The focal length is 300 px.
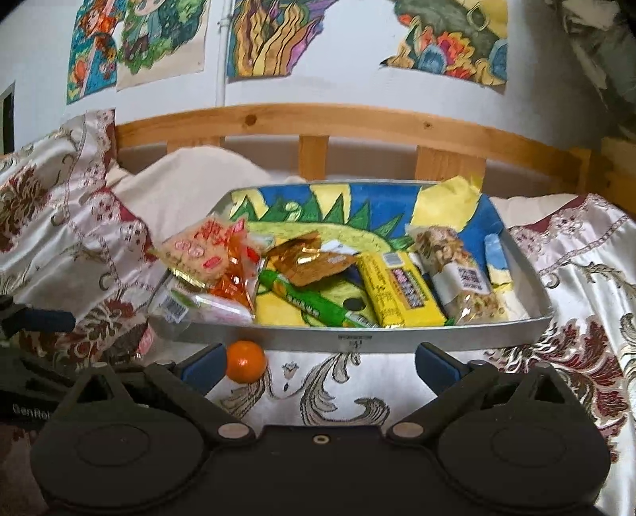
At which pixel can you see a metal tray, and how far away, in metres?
[398,339], 0.207 metres

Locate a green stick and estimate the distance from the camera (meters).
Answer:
(306, 304), 0.251 meters

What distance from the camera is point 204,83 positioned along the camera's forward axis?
46.4 centimetres

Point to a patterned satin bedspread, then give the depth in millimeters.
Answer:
[576,298], 201 millimeters

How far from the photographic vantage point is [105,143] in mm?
408

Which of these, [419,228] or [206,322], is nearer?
[206,322]

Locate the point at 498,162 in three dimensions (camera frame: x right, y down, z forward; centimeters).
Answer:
(29.3, -18.6, 40.5)

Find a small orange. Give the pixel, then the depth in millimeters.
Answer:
[245, 360], 200 millimeters

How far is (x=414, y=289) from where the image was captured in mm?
239

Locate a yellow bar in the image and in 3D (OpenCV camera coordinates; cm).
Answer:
[402,294], at (6.5, 1.6, 23.5)

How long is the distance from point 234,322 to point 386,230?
0.717 feet

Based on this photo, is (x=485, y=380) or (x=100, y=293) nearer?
(x=485, y=380)

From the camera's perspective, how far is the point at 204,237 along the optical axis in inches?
11.33

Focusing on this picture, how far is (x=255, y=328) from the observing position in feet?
0.691

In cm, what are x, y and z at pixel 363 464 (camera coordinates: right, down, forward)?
(0.8, 3.5, 4.7)

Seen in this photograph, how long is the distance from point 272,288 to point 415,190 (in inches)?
9.40

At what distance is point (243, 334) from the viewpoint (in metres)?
0.217

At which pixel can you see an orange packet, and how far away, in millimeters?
[235, 278], 255 millimeters

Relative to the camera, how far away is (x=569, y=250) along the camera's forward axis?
249 millimetres

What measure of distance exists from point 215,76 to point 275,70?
0.124 meters

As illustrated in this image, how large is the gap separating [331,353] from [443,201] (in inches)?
10.39

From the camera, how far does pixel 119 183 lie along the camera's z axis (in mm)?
400

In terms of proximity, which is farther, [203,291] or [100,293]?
[100,293]
